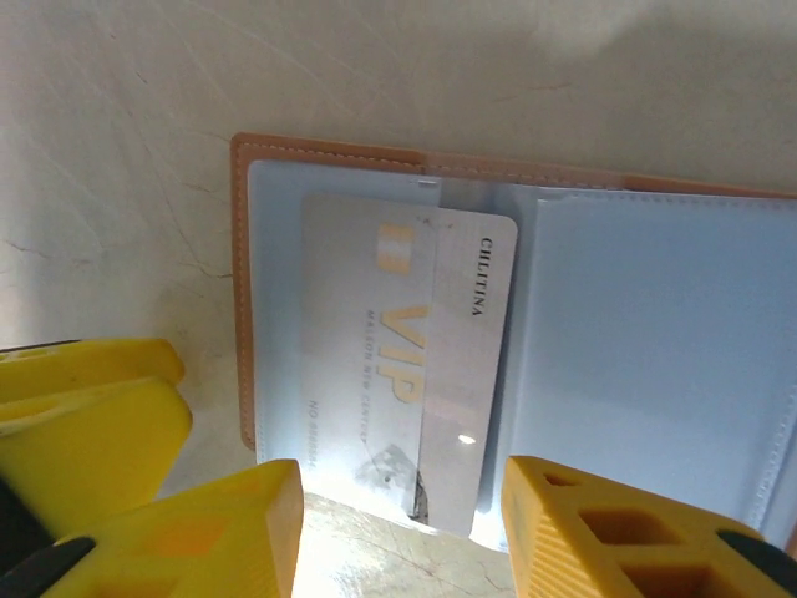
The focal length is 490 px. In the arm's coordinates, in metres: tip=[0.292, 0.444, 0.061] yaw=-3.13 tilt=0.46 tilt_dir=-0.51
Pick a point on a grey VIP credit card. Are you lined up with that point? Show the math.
Grey VIP credit card: at (405, 361)
Going straight down, the gripper lands at: (450, 413)
Error right in the picture ~ -0.012 m
Error up in the picture ~ 0.013 m
Picture right, in the arm's axes = (cos(yaw), sin(yaw)) = (cos(-3.13), sin(-3.13)) = (-1.000, -0.012)
Picture up, in the arm's axes = (-sin(yaw), cos(yaw)) = (0.012, -1.000)
Move = error right * picture right + error up * picture up = -0.012 * (-1.000, -0.012) + 0.013 * (0.012, -1.000) = (0.012, -0.013) m
Goal = tip + move = (0.292, 0.444) + (0.012, -0.013) = (0.304, 0.431) m
Length of the move = sqrt(0.012**2 + (-0.013)**2) = 0.018 m
Lined up (within 0.02 m)? 0.018 < 0.02, so yes
